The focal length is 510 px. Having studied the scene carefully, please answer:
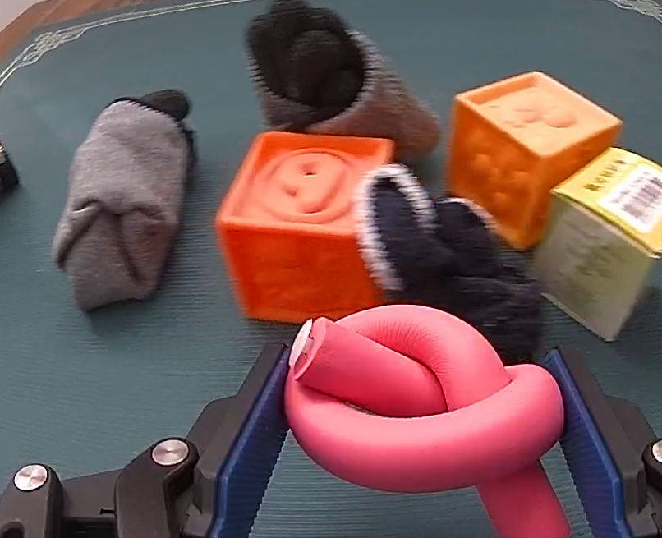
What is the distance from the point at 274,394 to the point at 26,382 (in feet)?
0.477

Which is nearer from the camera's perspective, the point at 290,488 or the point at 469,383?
the point at 469,383

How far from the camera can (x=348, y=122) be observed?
0.184 meters

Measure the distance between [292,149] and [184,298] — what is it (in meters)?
0.078

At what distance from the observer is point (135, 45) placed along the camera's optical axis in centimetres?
40.7

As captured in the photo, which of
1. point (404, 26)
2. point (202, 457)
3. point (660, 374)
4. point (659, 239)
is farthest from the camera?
point (404, 26)

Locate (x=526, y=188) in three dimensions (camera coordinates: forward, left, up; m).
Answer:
(0.187, -0.077, 0.031)

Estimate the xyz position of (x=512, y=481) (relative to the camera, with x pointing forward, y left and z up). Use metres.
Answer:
(0.095, -0.036, -0.046)

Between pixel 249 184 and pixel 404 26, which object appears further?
pixel 404 26

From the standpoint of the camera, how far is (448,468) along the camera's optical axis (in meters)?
0.086

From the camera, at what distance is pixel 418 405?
0.341 feet

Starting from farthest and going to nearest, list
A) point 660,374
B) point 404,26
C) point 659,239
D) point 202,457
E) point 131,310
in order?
point 404,26 → point 131,310 → point 660,374 → point 659,239 → point 202,457

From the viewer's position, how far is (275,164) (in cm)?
18.2

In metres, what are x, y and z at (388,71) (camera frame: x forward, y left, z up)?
(0.190, -0.021, 0.078)

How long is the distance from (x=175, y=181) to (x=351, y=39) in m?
0.103

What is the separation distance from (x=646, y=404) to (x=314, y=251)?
132mm

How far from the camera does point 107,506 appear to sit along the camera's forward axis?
0.075m

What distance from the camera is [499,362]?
0.339ft

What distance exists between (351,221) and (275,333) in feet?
0.197

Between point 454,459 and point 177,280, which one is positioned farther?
point 177,280

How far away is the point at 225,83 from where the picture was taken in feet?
1.103

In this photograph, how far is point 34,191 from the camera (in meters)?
0.272

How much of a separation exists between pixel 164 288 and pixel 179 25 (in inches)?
13.07
